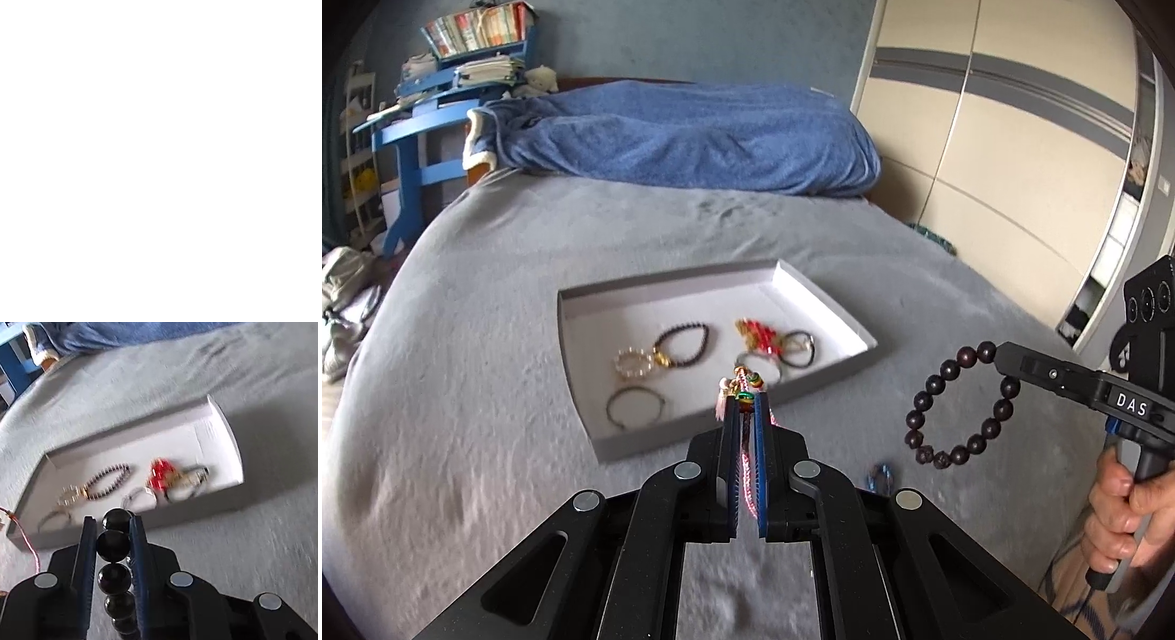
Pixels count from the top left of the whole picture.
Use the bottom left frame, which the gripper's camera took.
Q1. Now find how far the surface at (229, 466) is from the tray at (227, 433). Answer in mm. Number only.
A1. 39

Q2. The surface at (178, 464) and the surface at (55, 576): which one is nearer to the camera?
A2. surface at (55, 576)

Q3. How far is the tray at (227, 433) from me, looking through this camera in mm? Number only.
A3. 337

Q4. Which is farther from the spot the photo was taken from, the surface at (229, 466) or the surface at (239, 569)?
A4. surface at (229, 466)

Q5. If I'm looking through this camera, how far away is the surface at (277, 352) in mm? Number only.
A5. 528

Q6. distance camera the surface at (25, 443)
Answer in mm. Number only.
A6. 612

